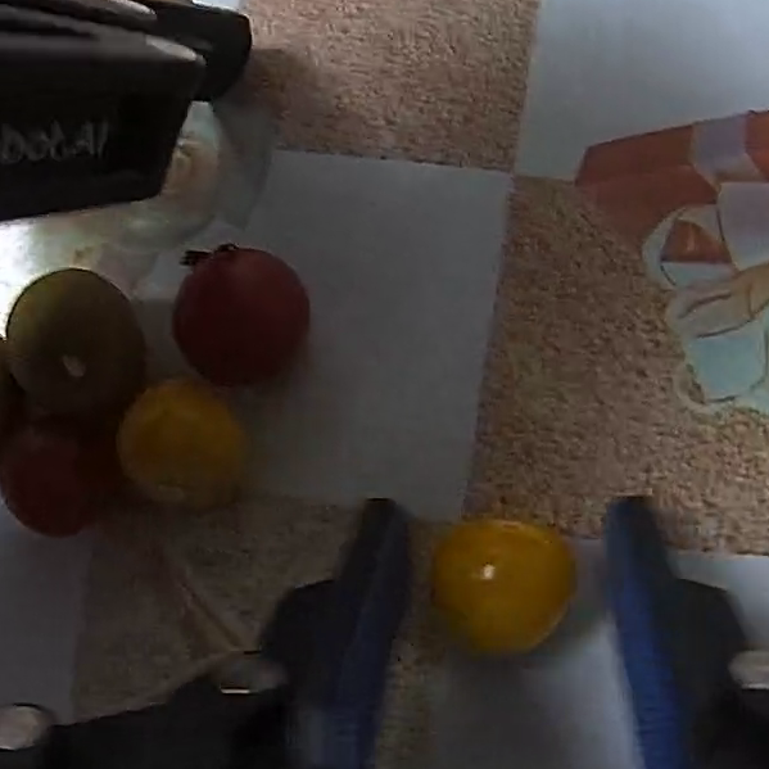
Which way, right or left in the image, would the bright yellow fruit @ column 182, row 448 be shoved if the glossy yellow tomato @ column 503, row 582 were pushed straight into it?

left

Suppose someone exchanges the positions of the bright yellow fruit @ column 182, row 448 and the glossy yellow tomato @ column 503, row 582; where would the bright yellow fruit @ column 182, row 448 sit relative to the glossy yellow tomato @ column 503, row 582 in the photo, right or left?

right

